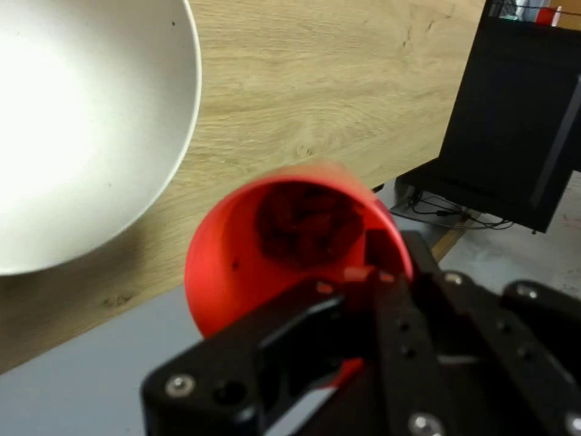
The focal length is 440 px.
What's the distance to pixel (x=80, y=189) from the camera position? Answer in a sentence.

Looking through the camera, pixel (x=80, y=189) is about 9.1 inches away.

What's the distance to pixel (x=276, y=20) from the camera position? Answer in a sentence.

Looking through the camera, pixel (x=276, y=20) is about 14.2 inches away.

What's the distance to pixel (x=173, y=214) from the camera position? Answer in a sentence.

Looking through the camera, pixel (x=173, y=214) is about 13.4 inches away.

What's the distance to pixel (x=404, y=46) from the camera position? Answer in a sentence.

Looking through the camera, pixel (x=404, y=46) is about 22.2 inches away.

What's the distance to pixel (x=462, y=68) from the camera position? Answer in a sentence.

Looking through the camera, pixel (x=462, y=68) is about 30.3 inches away.

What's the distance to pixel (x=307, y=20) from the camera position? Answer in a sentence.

Looking through the camera, pixel (x=307, y=20) is about 15.4 inches away.

